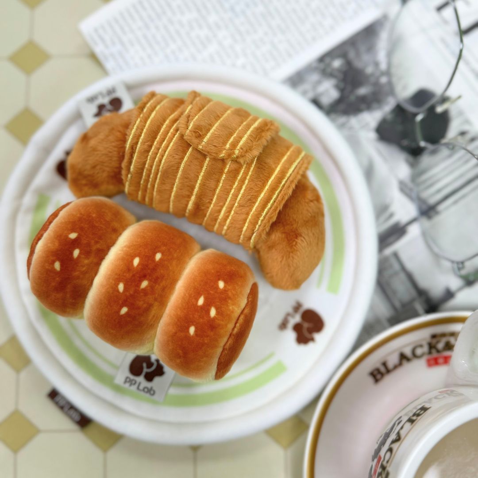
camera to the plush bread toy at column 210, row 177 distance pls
Close to 25.9 centimetres.
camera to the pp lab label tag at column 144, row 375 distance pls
Close to 29.0 centimetres.
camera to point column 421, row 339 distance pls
Close to 28.1 centimetres.
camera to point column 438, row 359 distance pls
Close to 28.1 centimetres.
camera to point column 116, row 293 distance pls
Close to 25.4 centimetres.
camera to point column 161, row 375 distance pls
Close to 29.0 centimetres.
